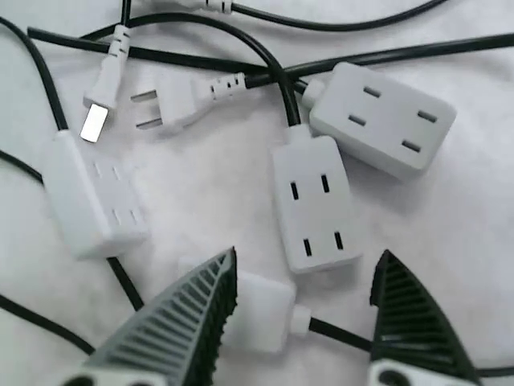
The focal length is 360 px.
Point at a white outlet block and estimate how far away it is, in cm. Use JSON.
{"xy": [313, 202], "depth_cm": 13.7}
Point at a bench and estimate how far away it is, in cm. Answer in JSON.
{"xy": [450, 242], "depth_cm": 13.7}
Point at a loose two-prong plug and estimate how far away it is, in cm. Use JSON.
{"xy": [173, 105], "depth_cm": 14.4}
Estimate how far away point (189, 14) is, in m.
0.15
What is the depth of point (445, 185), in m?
0.14
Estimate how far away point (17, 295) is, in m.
0.16
